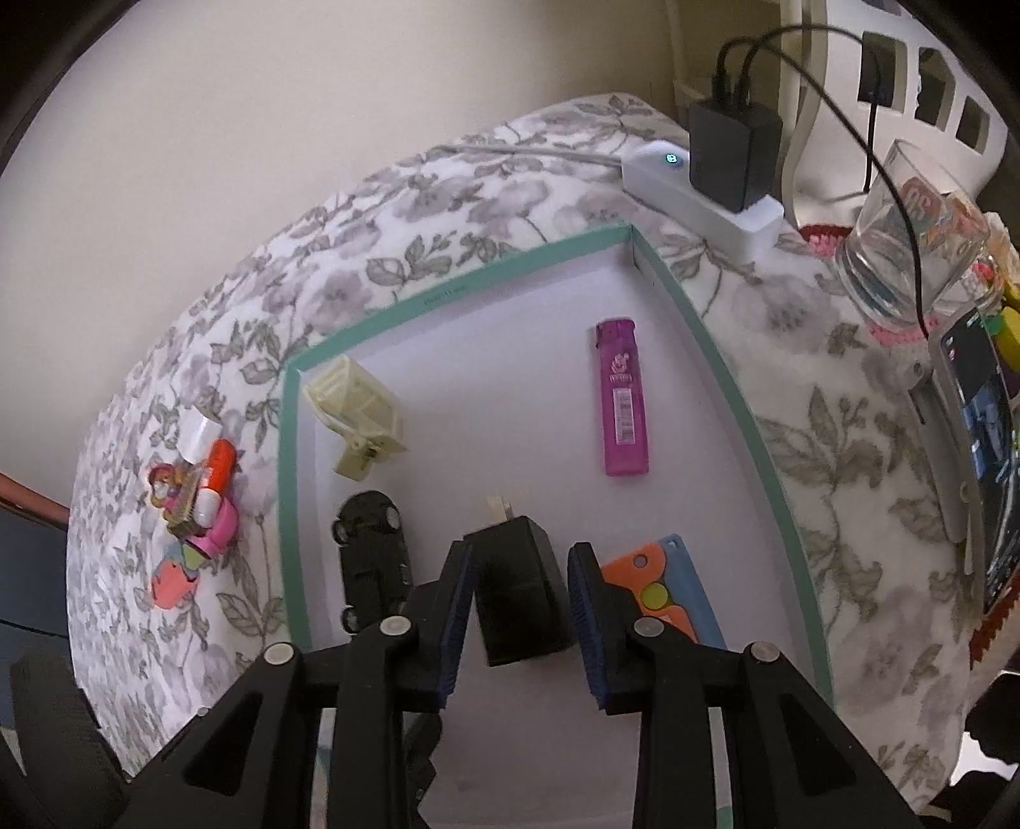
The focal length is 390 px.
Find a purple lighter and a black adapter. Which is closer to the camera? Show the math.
Purple lighter: pixel (625, 433), depth ≈ 16.5 cm
Black adapter: pixel (741, 168), depth ≈ 14.1 cm
Depths: 14.1 < 16.5
Closer to the camera: black adapter
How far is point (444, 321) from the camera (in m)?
0.22
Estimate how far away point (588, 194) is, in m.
0.24
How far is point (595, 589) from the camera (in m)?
0.09
